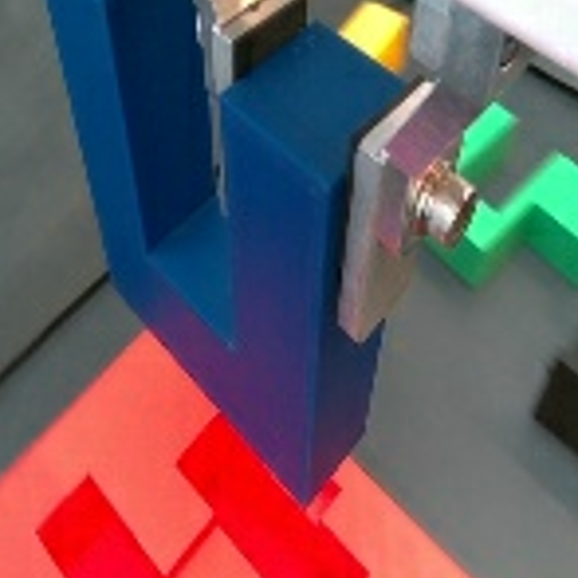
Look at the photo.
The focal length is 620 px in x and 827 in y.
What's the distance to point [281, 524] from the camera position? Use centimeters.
around 34.4 cm
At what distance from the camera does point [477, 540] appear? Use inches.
around 13.7 in
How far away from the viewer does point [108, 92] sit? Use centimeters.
around 17.4 cm
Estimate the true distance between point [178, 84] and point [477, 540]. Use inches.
around 10.4 in
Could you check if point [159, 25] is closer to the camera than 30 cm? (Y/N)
Y
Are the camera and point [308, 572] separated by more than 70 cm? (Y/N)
N
